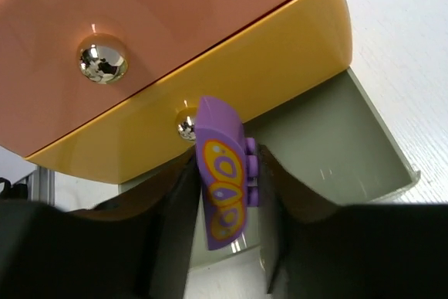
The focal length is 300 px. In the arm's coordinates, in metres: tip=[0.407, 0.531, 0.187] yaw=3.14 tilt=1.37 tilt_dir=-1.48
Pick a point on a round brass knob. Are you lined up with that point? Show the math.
Round brass knob: at (102, 53)
Spot straight below the gripper: (229, 151)
Error right in the picture ≈ -0.038 m
Error up in the picture ≈ 0.034 m
Picture right, in the arm's axes = (cos(yaw), sin(yaw)) = (cos(3.14), sin(3.14)) = (-1.000, 0.002)
Picture up, in the arm's axes = (-sin(yaw), cos(yaw)) = (-0.002, -1.000)
Move = error right × picture right + error up × picture up = -0.038 × (-1.000, 0.002) + 0.034 × (-0.002, -1.000) = (0.038, -0.034) m
Goal = tip + move = (0.407, 0.531) + (0.038, -0.034) = (0.445, 0.497) m
Length of the move = √(0.038² + (-0.034)²) = 0.051 m
Lined up (within 0.02 m)? 0.051 ≥ 0.02, so no
